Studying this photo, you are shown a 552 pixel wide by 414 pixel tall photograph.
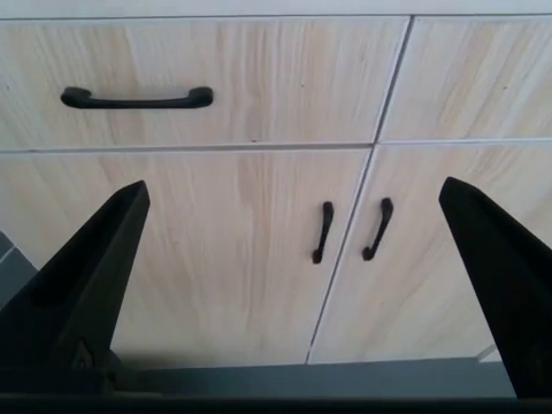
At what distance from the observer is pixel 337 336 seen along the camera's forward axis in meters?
0.84

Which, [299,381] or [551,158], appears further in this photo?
[299,381]

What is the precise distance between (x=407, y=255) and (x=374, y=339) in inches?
16.03

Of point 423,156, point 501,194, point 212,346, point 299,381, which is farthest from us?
point 299,381

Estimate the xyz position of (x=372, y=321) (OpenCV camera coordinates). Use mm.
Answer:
(197, 236, 778)

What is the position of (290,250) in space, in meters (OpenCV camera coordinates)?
(0.020, 0.060, 0.522)

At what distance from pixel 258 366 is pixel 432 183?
817 millimetres

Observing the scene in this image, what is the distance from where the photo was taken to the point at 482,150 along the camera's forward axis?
38.9 cm

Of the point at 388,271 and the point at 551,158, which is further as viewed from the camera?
the point at 388,271

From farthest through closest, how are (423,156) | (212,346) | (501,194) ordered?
(212,346)
(501,194)
(423,156)

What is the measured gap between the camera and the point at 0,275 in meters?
1.26

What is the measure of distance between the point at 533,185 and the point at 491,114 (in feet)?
0.51

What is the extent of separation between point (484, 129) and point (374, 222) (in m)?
0.16

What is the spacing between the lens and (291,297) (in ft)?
2.11

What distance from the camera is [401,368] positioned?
42.00 inches

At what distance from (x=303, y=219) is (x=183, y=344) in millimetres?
537

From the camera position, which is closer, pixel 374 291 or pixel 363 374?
pixel 374 291

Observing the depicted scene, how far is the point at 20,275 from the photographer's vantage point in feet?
4.13

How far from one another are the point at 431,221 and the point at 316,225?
0.15 meters

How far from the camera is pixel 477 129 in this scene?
1.210 feet

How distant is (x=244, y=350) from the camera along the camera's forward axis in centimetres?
89.7

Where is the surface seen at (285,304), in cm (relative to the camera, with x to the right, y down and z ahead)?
(1.7, 17.2, 66.9)

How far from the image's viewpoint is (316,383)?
41.32 inches
